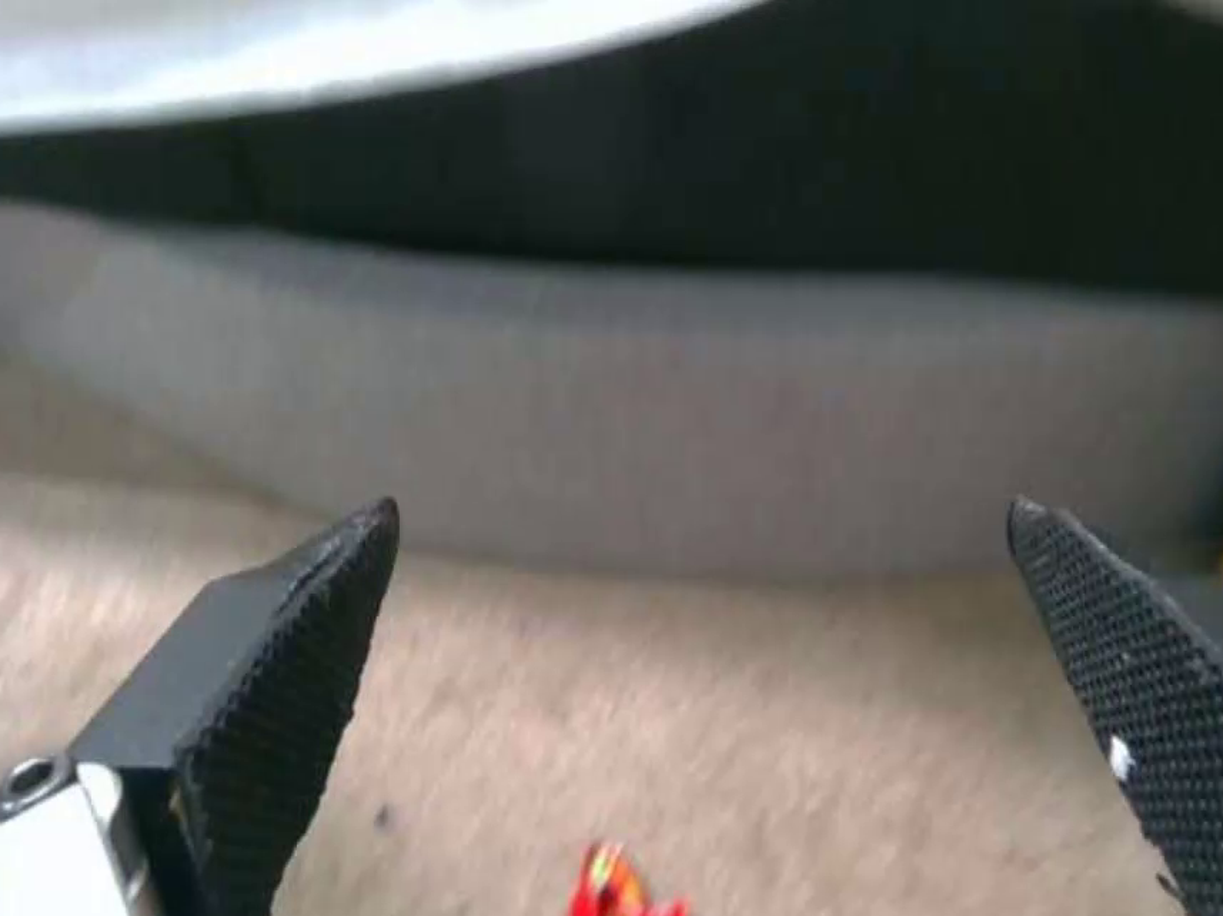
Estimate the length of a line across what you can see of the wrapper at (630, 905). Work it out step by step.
Actual size ≈ 7.3 cm
Opposite edges: (571, 897), (689, 913)
Apparent size = √((689 - 571)² + (913 - 897)²) = 119 px
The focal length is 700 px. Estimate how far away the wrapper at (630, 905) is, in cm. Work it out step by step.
Depth = focal length · actual size / apparent size = 700 · 7.3 / 119 = 42.9 cm
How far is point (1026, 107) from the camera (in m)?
0.309
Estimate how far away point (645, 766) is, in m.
0.477
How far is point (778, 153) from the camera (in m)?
0.330
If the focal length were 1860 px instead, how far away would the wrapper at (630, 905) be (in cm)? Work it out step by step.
Depth = focal length · actual size / apparent size = 1860 · 7.3 / 119 = 114.1 cm
